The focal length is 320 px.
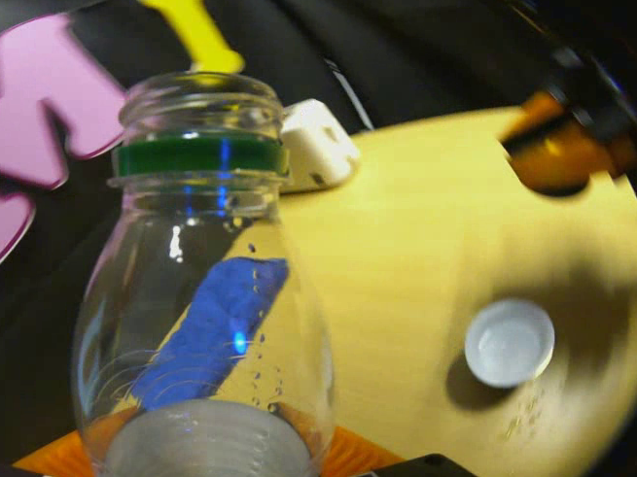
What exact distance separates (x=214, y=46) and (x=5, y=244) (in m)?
0.522

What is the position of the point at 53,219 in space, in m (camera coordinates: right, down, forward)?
(-0.313, -0.037, 0.276)

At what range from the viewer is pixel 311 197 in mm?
575

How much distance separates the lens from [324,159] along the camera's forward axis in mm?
535

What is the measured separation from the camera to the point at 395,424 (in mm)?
220

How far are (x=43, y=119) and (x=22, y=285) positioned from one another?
0.245 meters

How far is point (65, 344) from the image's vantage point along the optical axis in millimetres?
286

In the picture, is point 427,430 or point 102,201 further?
point 102,201

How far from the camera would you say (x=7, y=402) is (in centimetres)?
19.4

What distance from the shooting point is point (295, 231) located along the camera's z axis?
0.512 meters

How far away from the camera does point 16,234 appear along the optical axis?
0.232 meters

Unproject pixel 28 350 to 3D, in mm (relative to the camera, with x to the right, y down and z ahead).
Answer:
(-352, 160, 238)

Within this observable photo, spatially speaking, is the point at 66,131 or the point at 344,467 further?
the point at 66,131

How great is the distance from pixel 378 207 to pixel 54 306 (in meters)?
0.481

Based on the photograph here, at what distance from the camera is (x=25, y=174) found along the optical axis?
23.8 cm

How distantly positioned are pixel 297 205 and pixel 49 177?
0.416 metres

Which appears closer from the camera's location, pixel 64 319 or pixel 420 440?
pixel 420 440

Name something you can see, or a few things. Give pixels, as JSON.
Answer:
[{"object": "teacup", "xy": [510, 342]}, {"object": "water bottle", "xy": [204, 322]}]
